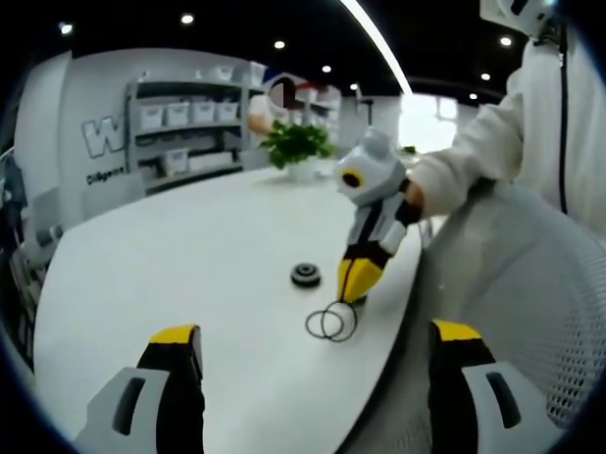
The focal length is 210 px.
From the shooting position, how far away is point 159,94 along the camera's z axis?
1669mm

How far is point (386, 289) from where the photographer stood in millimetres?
275

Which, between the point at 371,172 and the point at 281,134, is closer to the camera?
the point at 371,172

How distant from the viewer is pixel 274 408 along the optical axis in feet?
0.418

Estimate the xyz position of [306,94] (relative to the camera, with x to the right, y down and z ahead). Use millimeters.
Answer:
(42, -2391, 3230)

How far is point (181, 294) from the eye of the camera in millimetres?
260

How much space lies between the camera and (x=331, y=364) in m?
0.173

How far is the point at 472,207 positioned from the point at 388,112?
17.532 feet

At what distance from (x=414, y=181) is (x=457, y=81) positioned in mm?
4903

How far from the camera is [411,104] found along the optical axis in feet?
13.084

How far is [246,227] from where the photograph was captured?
491mm

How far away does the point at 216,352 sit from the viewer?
0.589 feet

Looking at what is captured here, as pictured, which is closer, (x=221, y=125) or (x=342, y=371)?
(x=342, y=371)

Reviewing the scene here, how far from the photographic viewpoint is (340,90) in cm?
448.6

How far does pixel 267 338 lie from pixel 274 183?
0.842 m

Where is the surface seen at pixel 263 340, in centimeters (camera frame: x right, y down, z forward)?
(-4.4, 12.4, 20.1)

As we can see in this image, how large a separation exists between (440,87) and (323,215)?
5456 millimetres

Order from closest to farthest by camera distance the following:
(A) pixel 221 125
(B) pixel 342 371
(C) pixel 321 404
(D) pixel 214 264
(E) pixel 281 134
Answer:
(C) pixel 321 404
(B) pixel 342 371
(D) pixel 214 264
(E) pixel 281 134
(A) pixel 221 125

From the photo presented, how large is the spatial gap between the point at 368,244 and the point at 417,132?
5.250m

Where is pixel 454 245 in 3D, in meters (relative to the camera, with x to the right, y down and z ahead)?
(0.253, 0.030, 0.282)

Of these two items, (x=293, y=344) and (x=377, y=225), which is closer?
(x=293, y=344)

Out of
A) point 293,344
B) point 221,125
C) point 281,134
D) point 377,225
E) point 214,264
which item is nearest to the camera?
point 293,344

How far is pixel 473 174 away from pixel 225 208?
65.1 cm
